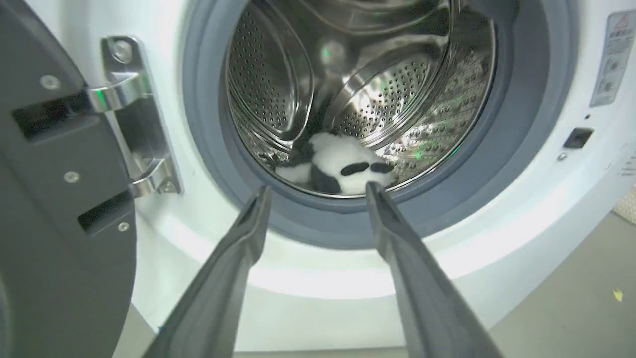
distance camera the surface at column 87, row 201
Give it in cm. 15.8
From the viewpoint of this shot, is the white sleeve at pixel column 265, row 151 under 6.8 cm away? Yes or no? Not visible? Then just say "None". None
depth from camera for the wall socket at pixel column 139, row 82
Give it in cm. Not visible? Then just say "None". None
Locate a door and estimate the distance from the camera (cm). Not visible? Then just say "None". column 60, row 223, 14.7 cm
